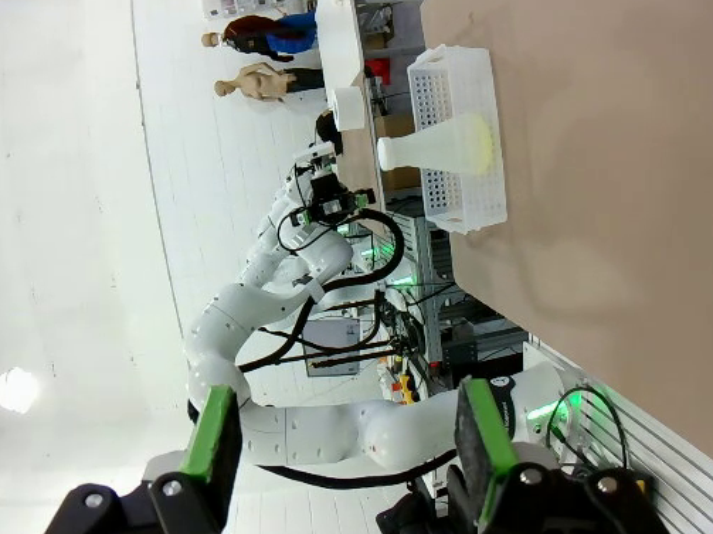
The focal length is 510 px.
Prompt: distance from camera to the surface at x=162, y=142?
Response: Around 404.1 cm

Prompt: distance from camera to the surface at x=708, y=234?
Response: Around 36.6 cm

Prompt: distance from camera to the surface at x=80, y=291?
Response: Around 408.1 cm

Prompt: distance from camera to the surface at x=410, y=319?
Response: Around 216.0 cm

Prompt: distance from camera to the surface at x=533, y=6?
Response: Around 56.2 cm

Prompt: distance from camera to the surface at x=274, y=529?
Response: Around 327.3 cm

